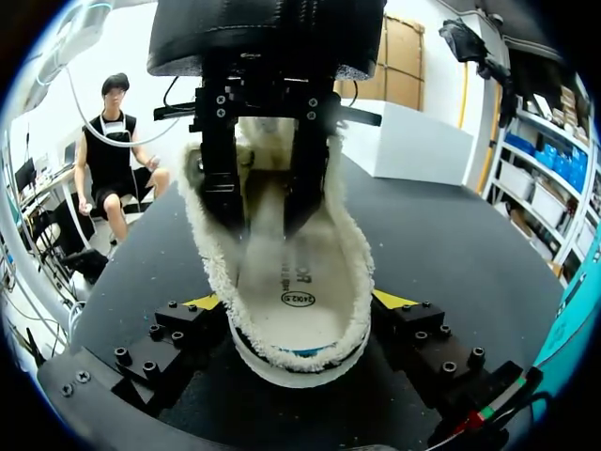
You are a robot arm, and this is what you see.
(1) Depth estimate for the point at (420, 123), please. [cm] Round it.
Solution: 29 cm.
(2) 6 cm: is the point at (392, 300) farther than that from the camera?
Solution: Yes.
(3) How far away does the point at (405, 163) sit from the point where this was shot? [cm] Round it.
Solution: 34 cm.
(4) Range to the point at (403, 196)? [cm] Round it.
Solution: 28 cm.
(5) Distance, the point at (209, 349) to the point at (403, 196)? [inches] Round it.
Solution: 12 in.
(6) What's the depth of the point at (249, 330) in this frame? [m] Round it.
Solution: 0.07 m.
